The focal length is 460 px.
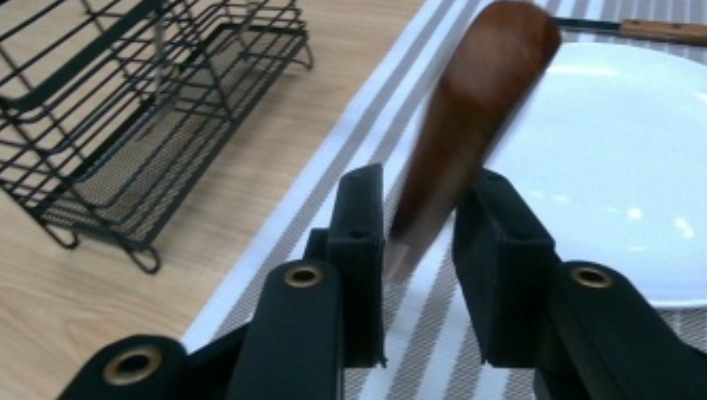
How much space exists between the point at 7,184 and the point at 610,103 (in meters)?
0.358

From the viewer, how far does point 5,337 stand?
0.253 metres

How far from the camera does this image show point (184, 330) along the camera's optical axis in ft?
0.784

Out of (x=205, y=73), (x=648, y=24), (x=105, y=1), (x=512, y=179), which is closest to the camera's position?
(x=512, y=179)

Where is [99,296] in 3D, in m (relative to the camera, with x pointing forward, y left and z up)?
(0.261, 0.139, -0.053)

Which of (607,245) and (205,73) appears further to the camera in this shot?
(205,73)

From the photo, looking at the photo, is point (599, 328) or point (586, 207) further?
point (586, 207)

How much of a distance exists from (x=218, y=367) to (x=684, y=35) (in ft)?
1.296

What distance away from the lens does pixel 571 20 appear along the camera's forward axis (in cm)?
36.2

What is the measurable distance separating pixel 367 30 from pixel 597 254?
0.902 feet

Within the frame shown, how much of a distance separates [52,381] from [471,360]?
0.657 ft

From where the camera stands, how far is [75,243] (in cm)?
28.6

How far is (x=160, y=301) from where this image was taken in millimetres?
253

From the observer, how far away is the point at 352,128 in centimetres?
32.1

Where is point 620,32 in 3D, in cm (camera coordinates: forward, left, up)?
(34.4, -20.7, 13.0)

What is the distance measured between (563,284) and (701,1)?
0.429 meters

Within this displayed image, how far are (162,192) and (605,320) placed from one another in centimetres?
26.6

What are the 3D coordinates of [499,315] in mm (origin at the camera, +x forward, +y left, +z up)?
(77, -24, -19)

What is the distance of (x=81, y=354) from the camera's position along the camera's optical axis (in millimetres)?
239

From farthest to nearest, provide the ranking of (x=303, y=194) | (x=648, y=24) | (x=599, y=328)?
1. (x=648, y=24)
2. (x=303, y=194)
3. (x=599, y=328)

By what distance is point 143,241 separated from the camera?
0.243 metres

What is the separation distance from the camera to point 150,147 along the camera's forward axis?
336 mm
